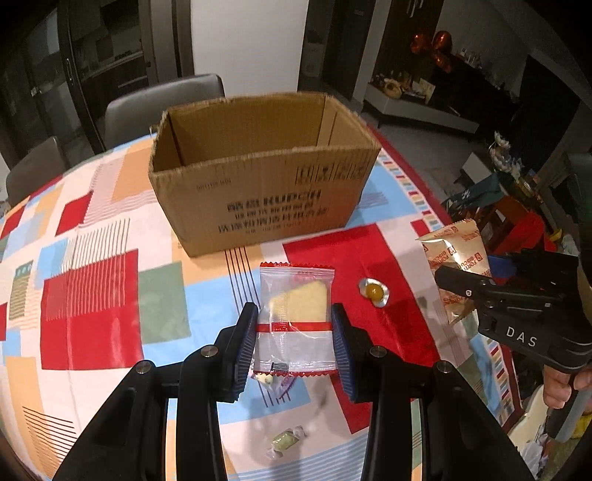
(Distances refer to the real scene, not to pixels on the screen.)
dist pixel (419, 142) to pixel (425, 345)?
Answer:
approx. 245.3 centimeters
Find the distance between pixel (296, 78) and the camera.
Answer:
approx. 105.8 centimeters
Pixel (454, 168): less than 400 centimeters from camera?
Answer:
yes
